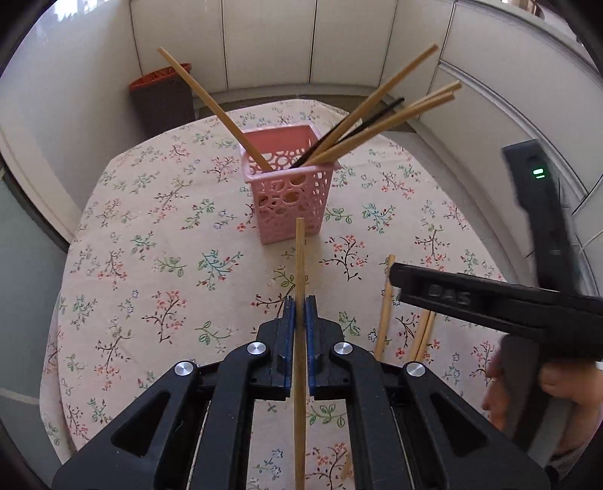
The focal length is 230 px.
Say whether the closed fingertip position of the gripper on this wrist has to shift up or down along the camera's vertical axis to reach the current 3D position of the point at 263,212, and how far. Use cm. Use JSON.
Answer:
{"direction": "up", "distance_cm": 6.5}

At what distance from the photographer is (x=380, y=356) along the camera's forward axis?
19.1cm

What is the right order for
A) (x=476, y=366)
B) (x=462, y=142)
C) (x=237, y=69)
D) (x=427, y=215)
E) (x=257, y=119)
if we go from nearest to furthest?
(x=476, y=366) → (x=427, y=215) → (x=257, y=119) → (x=462, y=142) → (x=237, y=69)

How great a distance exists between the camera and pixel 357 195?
0.297 metres

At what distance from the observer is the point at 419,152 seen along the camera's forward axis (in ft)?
2.723

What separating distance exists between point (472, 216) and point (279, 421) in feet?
2.769

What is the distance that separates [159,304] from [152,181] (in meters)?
0.204

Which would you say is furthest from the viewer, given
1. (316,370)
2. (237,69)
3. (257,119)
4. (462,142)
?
(237,69)

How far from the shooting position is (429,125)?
0.790 metres

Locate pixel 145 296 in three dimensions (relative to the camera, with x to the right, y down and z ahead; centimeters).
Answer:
(-16.9, 5.4, 20.6)

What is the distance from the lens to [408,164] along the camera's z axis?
0.346m

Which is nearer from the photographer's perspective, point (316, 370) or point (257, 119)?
point (316, 370)

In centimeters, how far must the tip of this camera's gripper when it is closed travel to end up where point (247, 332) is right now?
9.6

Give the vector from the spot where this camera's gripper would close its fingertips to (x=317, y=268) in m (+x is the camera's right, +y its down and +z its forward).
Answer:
(0.016, -0.012, 0.108)

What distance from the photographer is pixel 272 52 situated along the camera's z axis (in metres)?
0.774

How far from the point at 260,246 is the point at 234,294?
0.061 meters

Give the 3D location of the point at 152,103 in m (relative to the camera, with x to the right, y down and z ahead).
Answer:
(-0.543, -0.519, 0.595)

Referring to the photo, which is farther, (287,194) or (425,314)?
(425,314)

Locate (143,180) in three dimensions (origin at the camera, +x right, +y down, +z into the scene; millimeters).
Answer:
(-253, -106, 298)

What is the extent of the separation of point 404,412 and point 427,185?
13.75 inches

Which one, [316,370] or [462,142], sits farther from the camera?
[462,142]

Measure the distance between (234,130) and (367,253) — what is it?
183 mm

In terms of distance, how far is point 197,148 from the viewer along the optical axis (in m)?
0.333

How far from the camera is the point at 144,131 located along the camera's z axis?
757mm

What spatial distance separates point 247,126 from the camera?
1.191ft

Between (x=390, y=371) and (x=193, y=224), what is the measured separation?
25.9 cm

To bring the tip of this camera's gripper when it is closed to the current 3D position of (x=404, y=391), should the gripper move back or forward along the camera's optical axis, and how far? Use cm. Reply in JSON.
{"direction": "back", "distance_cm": 7.2}
